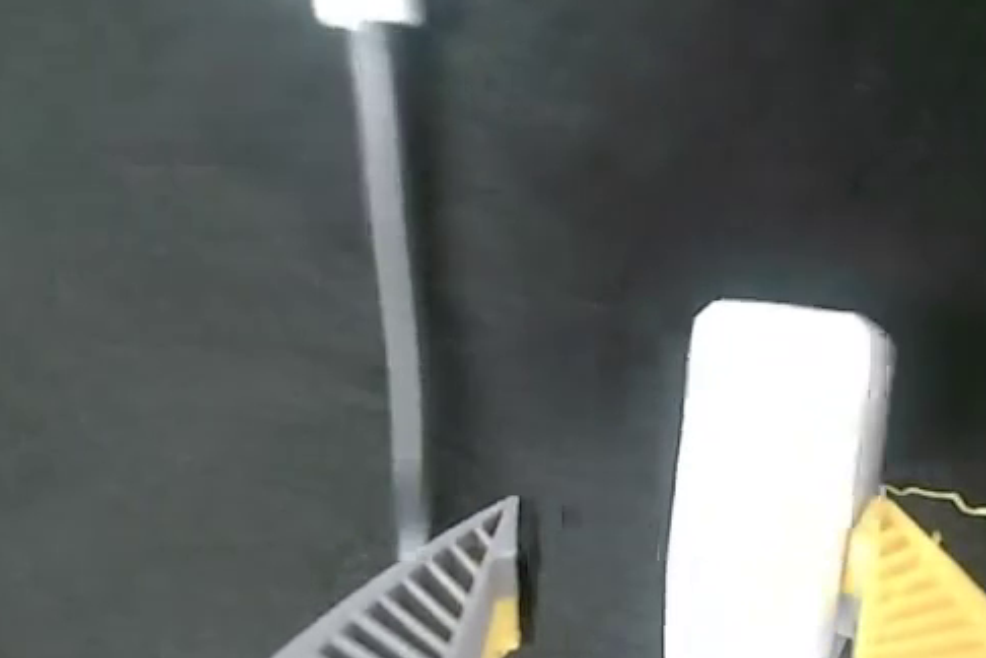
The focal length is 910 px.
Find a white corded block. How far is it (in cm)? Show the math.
Location: (786, 382)
Opposite edges: (673, 513), (848, 533)
Apparent size = √((848 - 673)² + (533 - 513)²) = 176 px
Actual size ≈ 2.3 cm
Depth = focal length · actual size / apparent size = 910 · 2.3 / 176 = 11.9 cm
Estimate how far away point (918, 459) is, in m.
0.133
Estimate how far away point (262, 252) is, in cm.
15.2
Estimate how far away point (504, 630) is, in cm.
11.2
